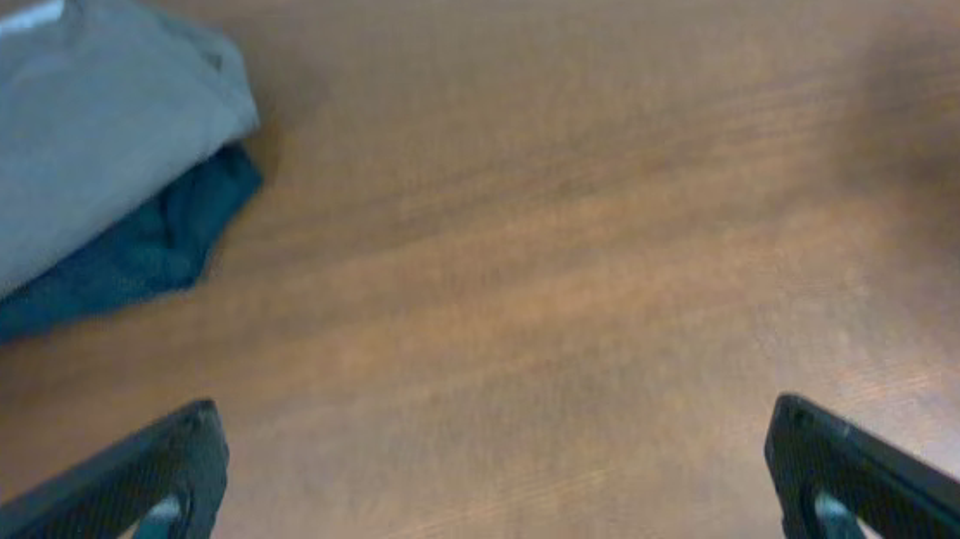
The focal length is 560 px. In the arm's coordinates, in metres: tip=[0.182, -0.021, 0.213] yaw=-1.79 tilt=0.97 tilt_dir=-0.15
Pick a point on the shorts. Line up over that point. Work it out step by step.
Shorts: at (66, 159)
Where the gripper would land: (543, 501)
Gap right in the picture ≈ -0.273 m
Gap up in the picture ≈ 0.176 m
Picture right, in the arm's axes = (cos(yaw), sin(yaw)) = (cos(-1.79), sin(-1.79)) = (-0.217, -0.976)
Picture up, in the arm's axes = (-sin(yaw), cos(yaw)) = (0.976, -0.217)
Move = gap right × picture right + gap up × picture up = -0.273 × (-0.217, -0.976) + 0.176 × (0.976, -0.217) = (0.231, 0.228) m
New position = tip + move = (0.182, -0.021) + (0.231, 0.228) = (0.413, 0.207) m
Length of the move = √(0.231² + 0.228²) = 0.325 m
Lined up to begin with (within 0.02 m)? 0.325 ≥ 0.02, so no
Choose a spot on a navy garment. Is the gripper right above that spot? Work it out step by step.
Navy garment: at (137, 254)
Where the gripper would land: (543, 501)
Gap right in the picture ≈ -0.244 m
Gap up in the picture ≈ 0.134 m
Picture right, in the arm's axes = (cos(yaw), sin(yaw)) = (cos(-1.79), sin(-1.79)) = (-0.217, -0.976)
Picture up, in the arm's axes = (-sin(yaw), cos(yaw)) = (0.976, -0.217)
Move = gap right × picture right + gap up × picture up = -0.244 × (-0.217, -0.976) + 0.134 × (0.976, -0.217) = (0.184, 0.209) m
New position = tip + move = (0.182, -0.021) + (0.184, 0.209) = (0.366, 0.188) m
Length of the move = √(0.184² + 0.209²) = 0.278 m
Lined up (within 0.02 m)? 0.278 ≥ 0.02, so no
